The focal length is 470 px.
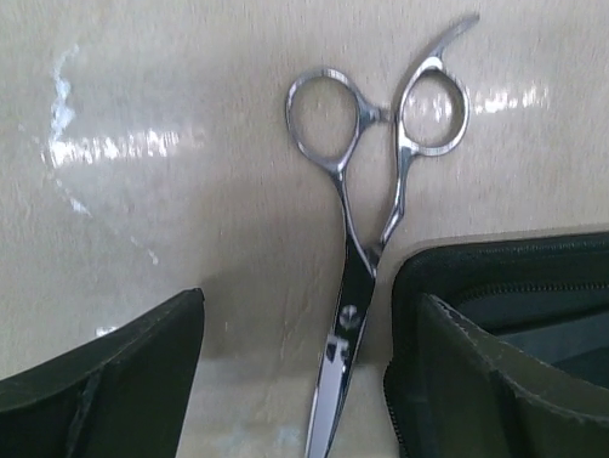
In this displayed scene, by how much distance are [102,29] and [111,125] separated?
2.7 cm

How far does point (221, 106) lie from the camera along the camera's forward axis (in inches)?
5.64

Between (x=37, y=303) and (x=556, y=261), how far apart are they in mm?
166

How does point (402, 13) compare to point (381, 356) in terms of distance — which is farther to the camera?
point (381, 356)

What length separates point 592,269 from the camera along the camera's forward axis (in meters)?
0.14

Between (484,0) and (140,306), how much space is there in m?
0.14

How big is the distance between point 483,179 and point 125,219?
0.11 metres

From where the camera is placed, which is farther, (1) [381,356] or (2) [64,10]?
(1) [381,356]

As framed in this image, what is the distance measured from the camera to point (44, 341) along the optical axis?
0.16 metres

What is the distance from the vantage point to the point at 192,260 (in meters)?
0.15

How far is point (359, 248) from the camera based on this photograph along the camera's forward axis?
0.488 ft

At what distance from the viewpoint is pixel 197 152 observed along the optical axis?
0.15 meters

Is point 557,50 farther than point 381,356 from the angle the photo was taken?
No

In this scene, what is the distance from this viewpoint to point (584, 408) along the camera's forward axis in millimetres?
63

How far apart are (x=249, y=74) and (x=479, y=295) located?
99 mm

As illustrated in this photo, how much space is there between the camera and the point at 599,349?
146mm

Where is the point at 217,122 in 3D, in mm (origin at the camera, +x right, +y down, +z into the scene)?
(-26, -32, 144)

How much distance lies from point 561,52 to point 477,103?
30mm

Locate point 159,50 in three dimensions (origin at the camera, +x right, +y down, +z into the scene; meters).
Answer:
(-0.042, -0.052, 0.140)

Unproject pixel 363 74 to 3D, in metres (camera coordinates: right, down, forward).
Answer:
(0.018, -0.046, 0.141)

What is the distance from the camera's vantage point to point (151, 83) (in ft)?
0.47
